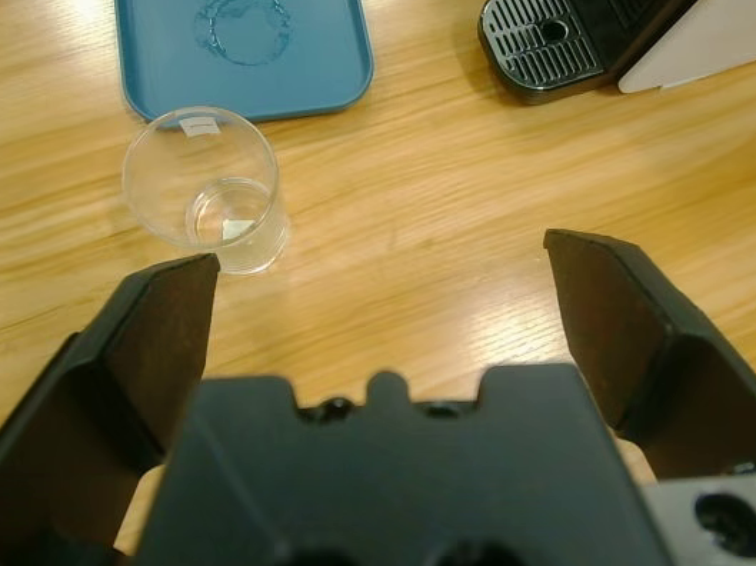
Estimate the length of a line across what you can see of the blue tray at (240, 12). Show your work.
Real span ≈ 17.1 cm
Edges: (117, 17), (362, 17)
Span in pixels = 362 − 117 = 245 px
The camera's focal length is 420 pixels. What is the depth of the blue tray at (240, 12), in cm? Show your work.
Distance from the camera = focal length × real span ÷ span in pixels = 420 × 17.1 ÷ 245 = 29.3 cm
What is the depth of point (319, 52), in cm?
30.8
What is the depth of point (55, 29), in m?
0.294
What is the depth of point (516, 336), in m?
0.290
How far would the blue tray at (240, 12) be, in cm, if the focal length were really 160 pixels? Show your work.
Distance from the camera = focal length × real span ÷ span in pixels = 160 × 17.1 ÷ 245 = 11.2 cm
